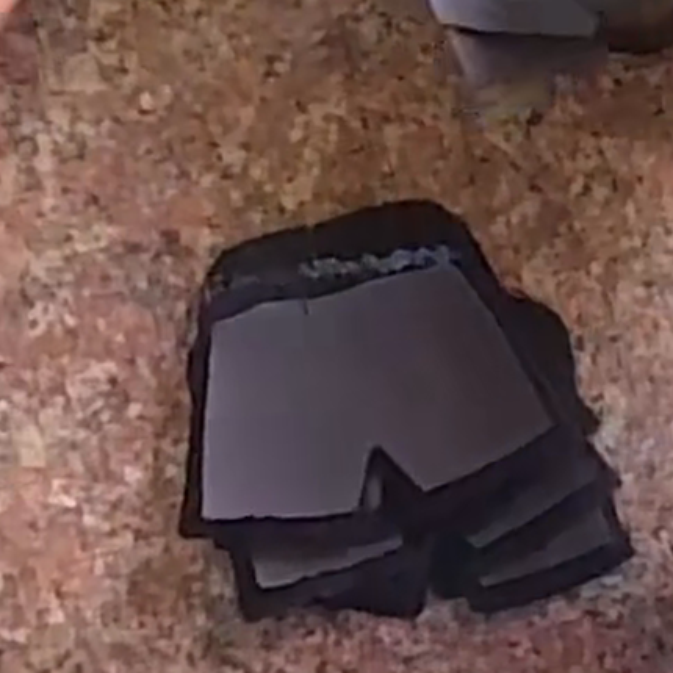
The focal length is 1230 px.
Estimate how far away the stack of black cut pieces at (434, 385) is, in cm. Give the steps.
Edge pixels: (180, 533), (628, 536)
Real size ~ 12.2 cm
Apparent size = sqrt((628 - 180)**2 + (536 - 533)**2) = 448 px
Depth = focal length * real size / apparent size = 1230 * 12.2 / 448 = 33.5 cm
